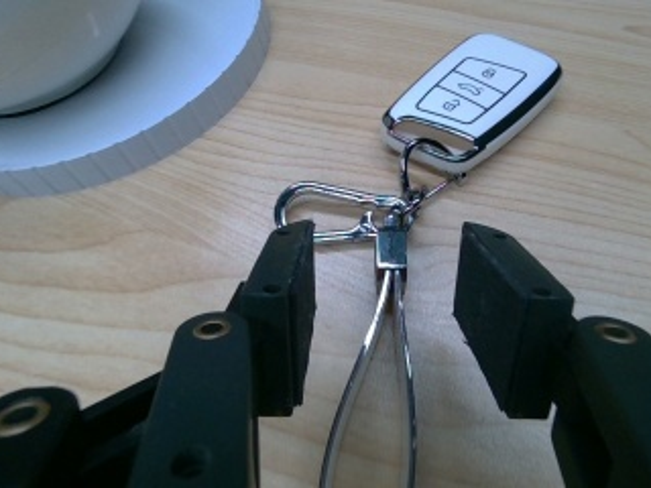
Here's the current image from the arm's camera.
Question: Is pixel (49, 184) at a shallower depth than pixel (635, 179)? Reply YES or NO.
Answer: NO

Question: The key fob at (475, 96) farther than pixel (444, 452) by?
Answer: about 3.7 cm

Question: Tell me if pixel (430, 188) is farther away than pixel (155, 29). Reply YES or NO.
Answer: NO

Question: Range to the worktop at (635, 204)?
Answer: about 14.0 cm

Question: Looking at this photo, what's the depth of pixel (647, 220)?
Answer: about 13.7 cm

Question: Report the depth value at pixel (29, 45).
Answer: about 14.3 cm

